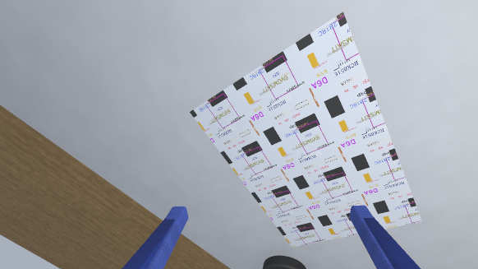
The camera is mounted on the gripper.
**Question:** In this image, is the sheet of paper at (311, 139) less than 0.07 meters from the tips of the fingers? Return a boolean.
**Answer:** false

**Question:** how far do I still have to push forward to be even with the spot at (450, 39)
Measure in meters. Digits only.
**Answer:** 0.130

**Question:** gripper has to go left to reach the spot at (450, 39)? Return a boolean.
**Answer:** false

